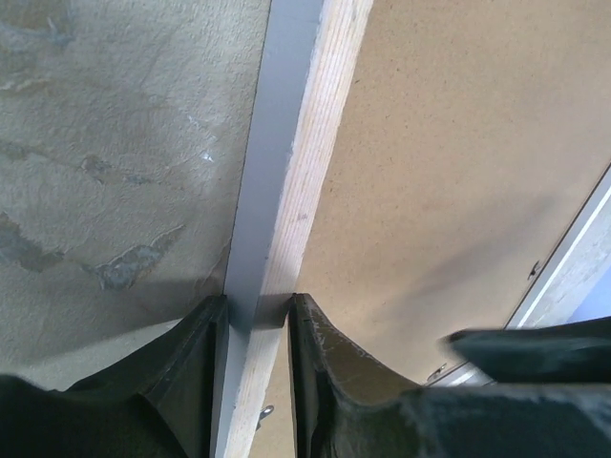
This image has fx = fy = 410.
What depth would a depth sensor at the camera report for pixel (483, 294), in cm?

It's 32.8 cm away.

So how much further back is pixel (493, 377) than pixel (136, 322), then, in cm?

Estimated 6.6 cm.

Does the camera see pixel (137, 313) at a greater distance than pixel (526, 333)? Yes or no?

no

Say the depth of pixel (522, 143). Measure in cm.

The depth is 23.0 cm.

What's the distance between pixel (528, 290) and pixel (526, 333), in cm?

That's roughly 25.3 cm.

What's the camera's distance to pixel (528, 290), in cm?

The camera is 40.8 cm from pixel (528, 290).

